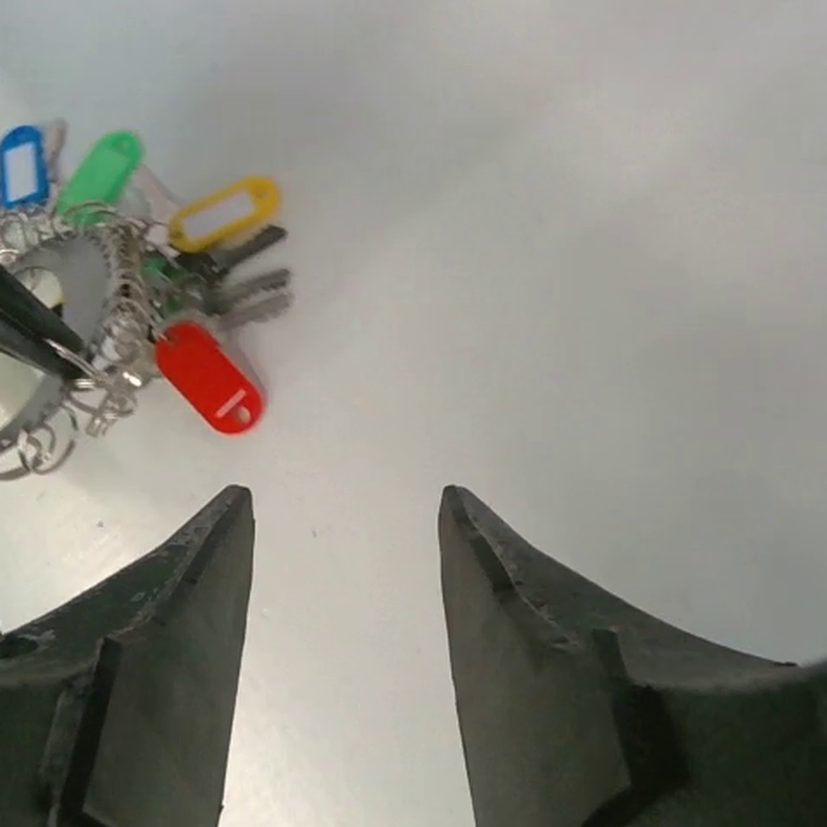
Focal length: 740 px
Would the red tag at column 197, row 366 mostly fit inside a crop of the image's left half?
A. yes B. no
A
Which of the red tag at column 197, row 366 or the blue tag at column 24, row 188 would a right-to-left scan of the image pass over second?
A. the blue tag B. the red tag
A
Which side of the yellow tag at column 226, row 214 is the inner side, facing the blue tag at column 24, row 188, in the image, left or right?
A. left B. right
A
